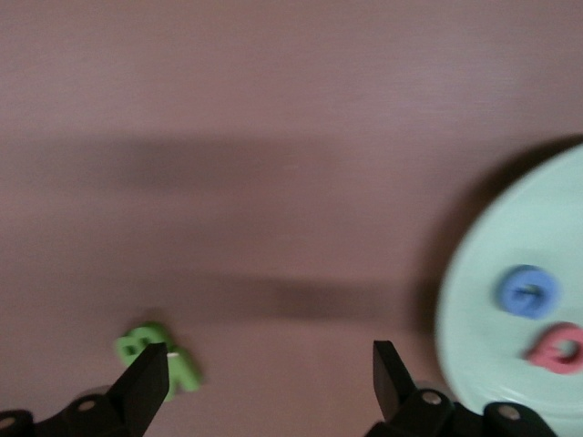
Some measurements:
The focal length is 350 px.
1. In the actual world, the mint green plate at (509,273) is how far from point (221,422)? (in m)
It comes to 0.215 meters.
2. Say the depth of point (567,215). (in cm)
That's 19.7 centimeters.
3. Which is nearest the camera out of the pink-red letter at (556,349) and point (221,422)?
Going with the pink-red letter at (556,349).
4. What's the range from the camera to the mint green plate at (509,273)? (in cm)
Its depth is about 20.6 centimeters.
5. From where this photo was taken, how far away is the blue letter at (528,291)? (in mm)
204 millimeters, roughly.
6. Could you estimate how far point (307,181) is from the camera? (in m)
Its depth is about 0.203 meters.
